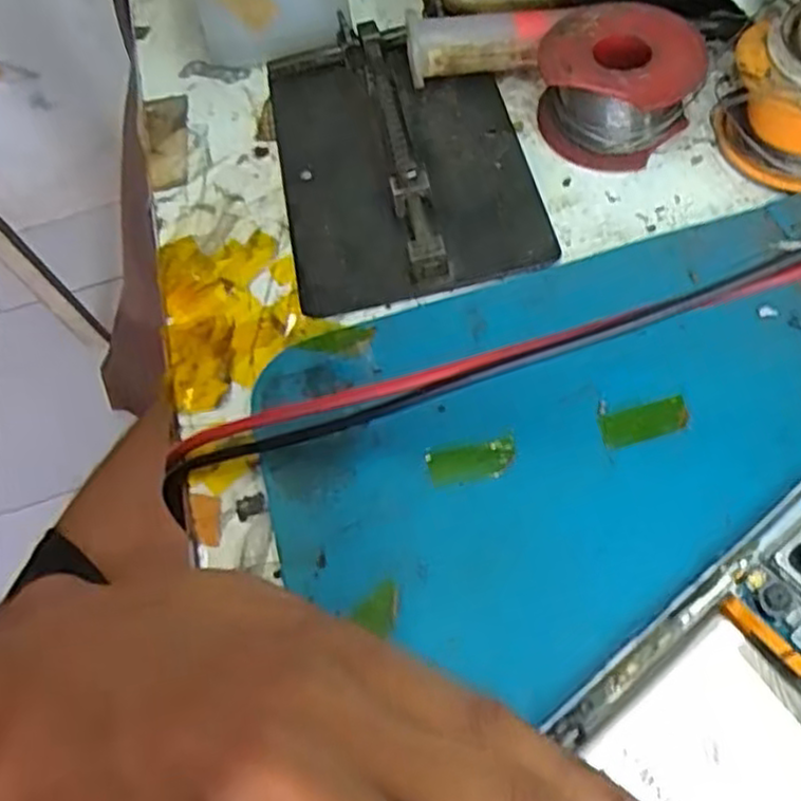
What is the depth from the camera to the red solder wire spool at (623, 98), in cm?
25.2
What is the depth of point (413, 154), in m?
0.24
